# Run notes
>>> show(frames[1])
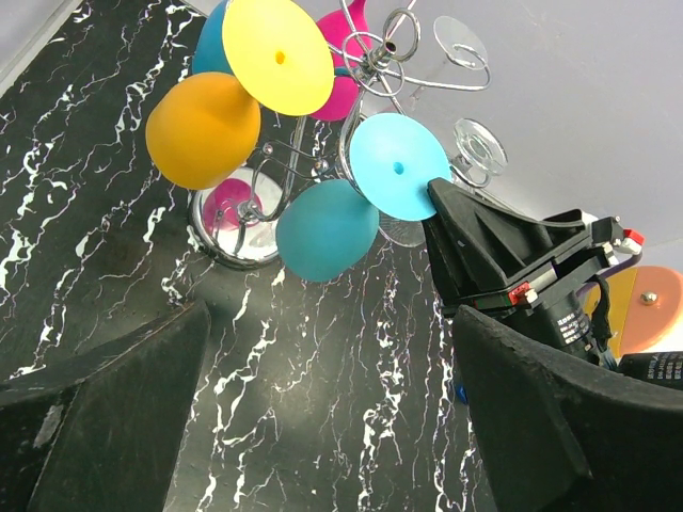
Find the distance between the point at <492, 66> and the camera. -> 66.0 cm
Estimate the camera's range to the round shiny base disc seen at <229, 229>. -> 54.0 cm
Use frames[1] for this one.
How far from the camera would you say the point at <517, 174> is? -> 84.2 cm
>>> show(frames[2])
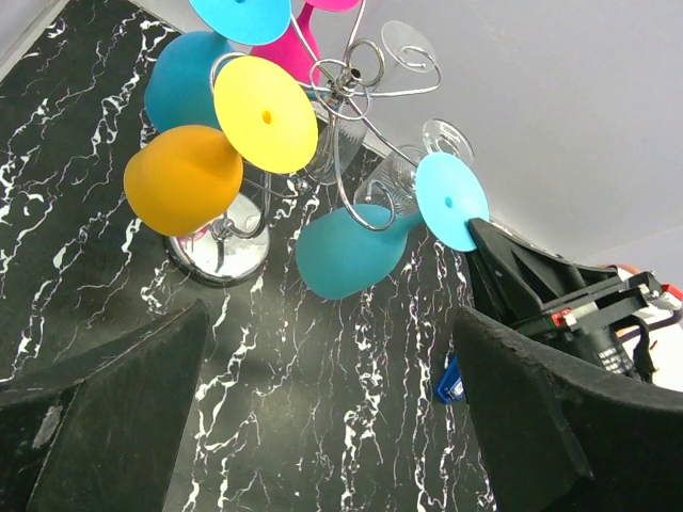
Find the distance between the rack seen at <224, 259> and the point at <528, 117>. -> 58.0 cm
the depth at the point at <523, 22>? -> 60.3 cm
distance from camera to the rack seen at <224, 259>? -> 55.6 cm
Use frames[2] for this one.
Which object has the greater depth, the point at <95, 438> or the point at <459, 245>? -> the point at <459, 245>
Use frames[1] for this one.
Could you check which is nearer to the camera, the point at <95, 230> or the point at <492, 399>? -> the point at <492, 399>
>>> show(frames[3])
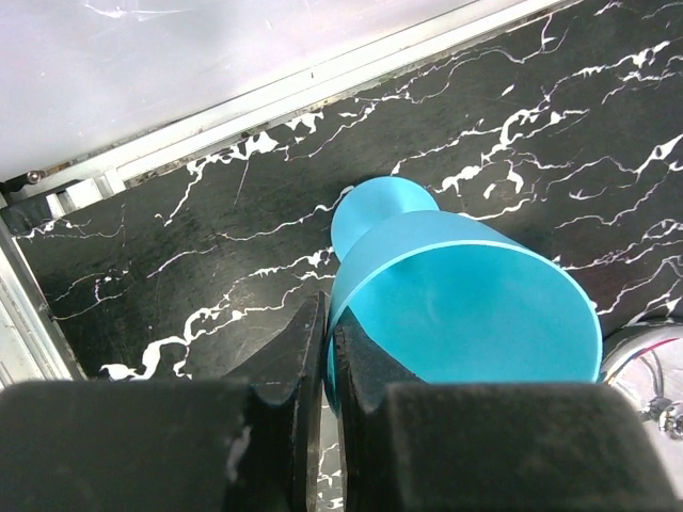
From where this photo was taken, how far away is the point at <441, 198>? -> 29.5 cm
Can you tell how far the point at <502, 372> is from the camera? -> 15.1 cm
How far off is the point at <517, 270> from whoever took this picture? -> 15.0 cm
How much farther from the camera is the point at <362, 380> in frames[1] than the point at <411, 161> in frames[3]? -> 30.9 cm
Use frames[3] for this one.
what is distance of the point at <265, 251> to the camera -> 29.4 cm
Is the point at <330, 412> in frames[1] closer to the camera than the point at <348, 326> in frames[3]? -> no
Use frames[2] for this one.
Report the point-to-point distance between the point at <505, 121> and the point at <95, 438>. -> 80.8 cm
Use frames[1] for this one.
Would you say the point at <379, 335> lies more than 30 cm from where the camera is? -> yes
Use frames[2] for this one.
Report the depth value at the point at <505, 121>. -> 74.8 cm
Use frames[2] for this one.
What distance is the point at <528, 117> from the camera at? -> 73.6 cm
